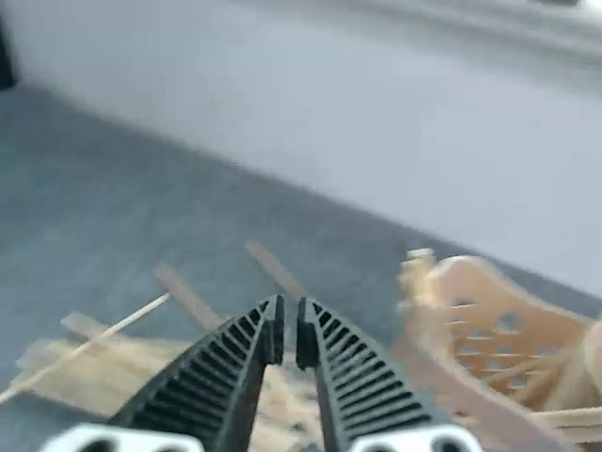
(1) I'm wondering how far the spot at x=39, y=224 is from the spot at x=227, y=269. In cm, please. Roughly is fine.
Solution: 21 centimetres.
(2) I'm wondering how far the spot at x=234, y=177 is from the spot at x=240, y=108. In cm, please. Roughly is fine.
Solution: 9 centimetres.
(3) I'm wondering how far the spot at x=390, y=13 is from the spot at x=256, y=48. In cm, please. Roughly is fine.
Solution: 16 centimetres.
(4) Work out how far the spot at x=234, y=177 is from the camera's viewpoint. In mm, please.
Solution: 572 millimetres.
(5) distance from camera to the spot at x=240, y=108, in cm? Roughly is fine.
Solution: 55 centimetres.
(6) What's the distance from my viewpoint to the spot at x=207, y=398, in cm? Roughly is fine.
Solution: 9 centimetres.
